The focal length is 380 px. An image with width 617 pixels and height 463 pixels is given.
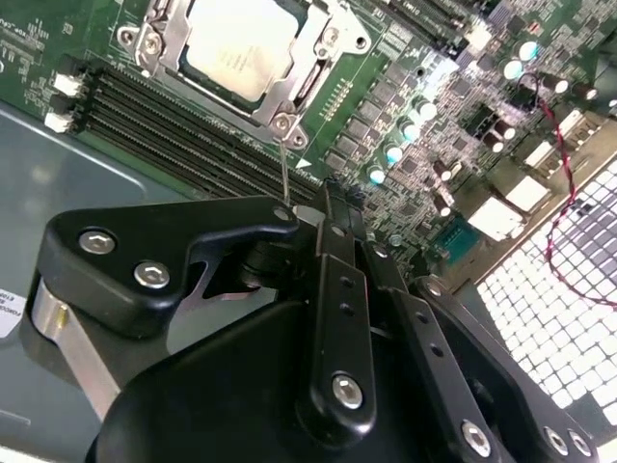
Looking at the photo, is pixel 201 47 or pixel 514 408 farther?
pixel 201 47

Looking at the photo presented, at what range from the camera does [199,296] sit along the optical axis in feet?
0.313

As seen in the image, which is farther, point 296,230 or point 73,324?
point 296,230

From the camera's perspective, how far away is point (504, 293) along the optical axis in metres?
0.184

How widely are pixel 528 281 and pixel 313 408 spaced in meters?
0.154

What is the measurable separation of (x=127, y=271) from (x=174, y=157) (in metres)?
0.149

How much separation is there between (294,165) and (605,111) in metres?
0.152

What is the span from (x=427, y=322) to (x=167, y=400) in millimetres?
61

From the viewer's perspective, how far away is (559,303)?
0.157 meters

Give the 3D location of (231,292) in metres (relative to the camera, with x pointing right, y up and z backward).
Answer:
(-0.021, -0.018, -0.106)

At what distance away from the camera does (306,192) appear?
21.6 centimetres

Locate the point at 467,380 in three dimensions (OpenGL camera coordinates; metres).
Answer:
(0.040, -0.038, -0.096)

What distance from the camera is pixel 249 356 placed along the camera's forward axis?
0.226ft

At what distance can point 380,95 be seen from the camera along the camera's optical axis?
0.182 metres

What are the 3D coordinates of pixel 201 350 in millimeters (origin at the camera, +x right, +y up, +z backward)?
(-18, -21, -66)

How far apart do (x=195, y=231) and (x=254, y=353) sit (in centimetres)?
3.3

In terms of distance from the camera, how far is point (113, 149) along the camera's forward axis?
8.05 inches

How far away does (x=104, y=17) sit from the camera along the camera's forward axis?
0.174 meters

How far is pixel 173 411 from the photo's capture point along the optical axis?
5.4 centimetres

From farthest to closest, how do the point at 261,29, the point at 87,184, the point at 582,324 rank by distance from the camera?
1. the point at 87,184
2. the point at 261,29
3. the point at 582,324

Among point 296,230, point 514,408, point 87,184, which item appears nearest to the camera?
point 514,408

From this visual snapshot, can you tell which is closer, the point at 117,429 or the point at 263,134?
the point at 117,429

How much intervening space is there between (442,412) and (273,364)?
0.101 feet
